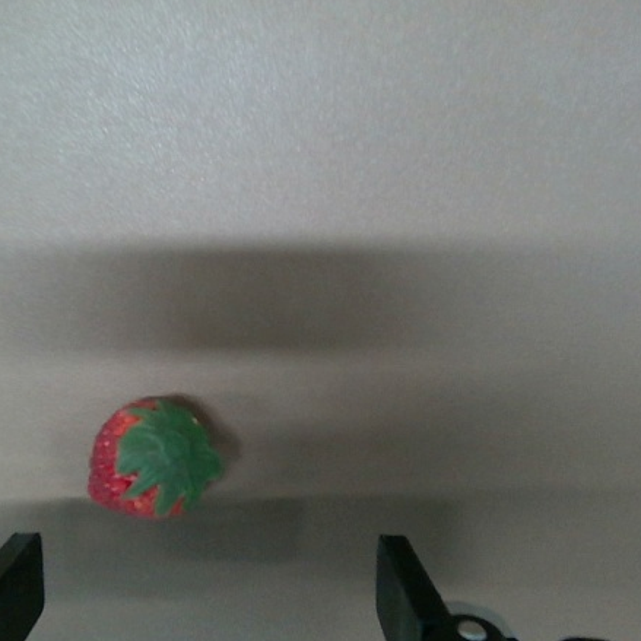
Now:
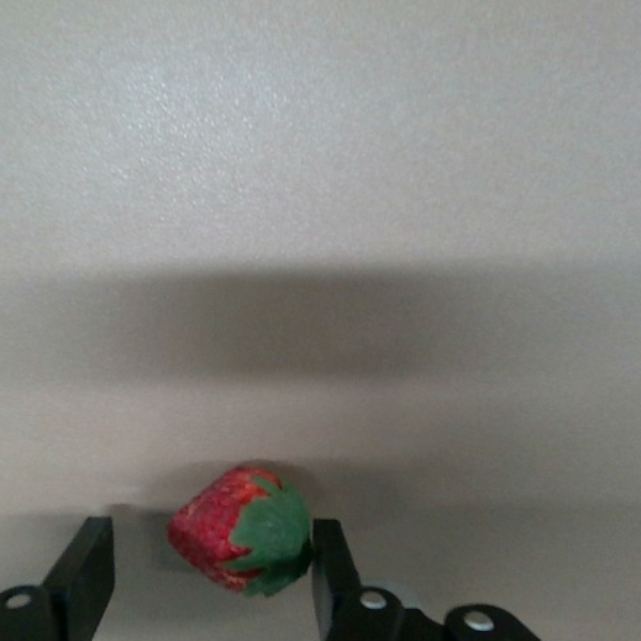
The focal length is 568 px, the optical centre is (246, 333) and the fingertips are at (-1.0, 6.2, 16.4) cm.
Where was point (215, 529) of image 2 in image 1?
[105, 465]
